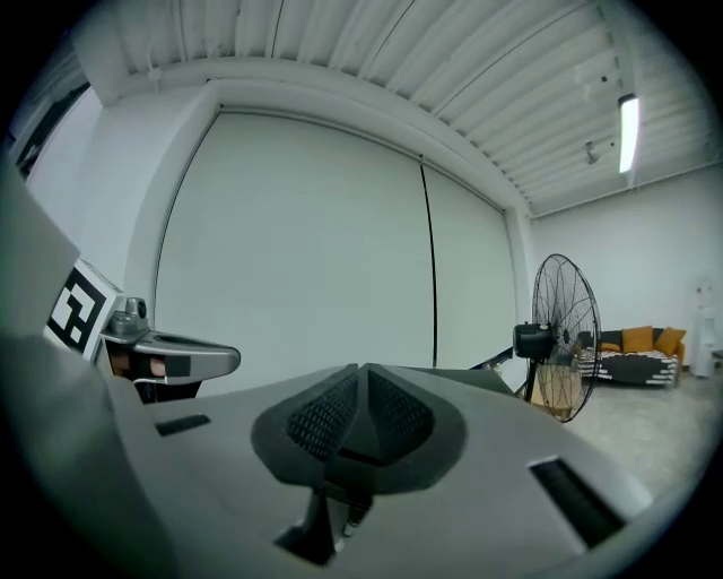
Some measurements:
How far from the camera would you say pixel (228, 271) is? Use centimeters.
Roughly 71.0 centimeters.
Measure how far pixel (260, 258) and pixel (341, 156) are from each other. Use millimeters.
896 millimeters or so.
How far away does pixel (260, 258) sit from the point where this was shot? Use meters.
0.782 meters, roughly.
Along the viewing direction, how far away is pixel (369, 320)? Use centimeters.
Its depth is about 99.8 centimeters.
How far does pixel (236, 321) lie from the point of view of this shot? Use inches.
The depth is 27.6 inches.
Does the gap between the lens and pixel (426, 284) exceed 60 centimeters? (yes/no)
Yes
